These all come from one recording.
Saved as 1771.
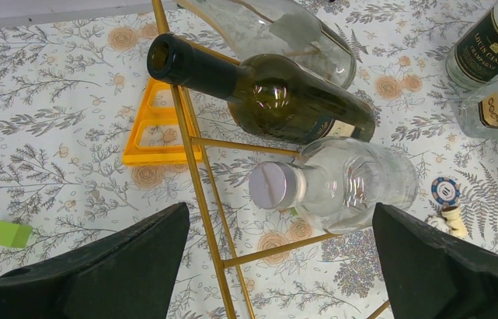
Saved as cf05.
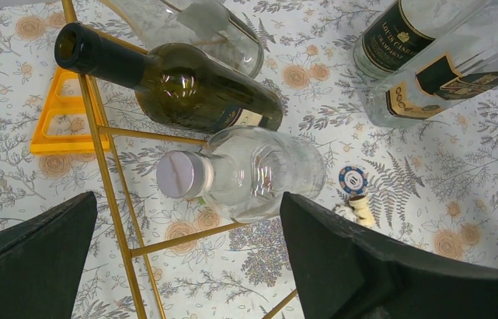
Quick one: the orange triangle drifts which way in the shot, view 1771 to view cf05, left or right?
Left
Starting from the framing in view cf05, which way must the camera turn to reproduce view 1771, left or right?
Left
